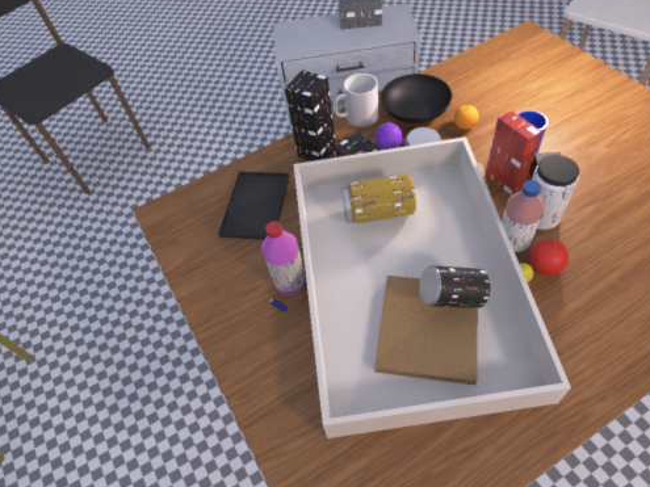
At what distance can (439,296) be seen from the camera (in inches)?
33.80

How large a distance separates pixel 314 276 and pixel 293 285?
0.063m

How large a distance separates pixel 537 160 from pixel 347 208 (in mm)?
441

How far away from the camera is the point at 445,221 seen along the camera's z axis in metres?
1.092

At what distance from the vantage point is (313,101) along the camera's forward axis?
1.094 metres

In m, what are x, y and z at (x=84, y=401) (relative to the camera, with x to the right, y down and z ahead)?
(-0.876, 0.575, 1.799)

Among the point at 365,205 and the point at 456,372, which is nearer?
the point at 456,372

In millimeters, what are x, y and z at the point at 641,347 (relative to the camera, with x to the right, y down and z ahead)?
(570, 187, 880)

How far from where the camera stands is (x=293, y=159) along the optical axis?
126.4 cm

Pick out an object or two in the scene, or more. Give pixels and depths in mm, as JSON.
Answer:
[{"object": "ball", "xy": [388, 137], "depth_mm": 1195}, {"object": "mug", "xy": [360, 104], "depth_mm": 1252}, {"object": "jar", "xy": [378, 198], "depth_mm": 1047}]

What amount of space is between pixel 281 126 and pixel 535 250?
185.5 cm

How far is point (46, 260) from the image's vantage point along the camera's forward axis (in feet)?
7.279

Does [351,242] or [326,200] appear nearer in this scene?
[351,242]

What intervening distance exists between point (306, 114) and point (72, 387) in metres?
1.409

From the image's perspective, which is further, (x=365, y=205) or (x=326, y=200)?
(x=326, y=200)

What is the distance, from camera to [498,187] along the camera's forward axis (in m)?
1.138

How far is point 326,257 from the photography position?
106.7 centimetres

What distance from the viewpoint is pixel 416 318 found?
0.935 m
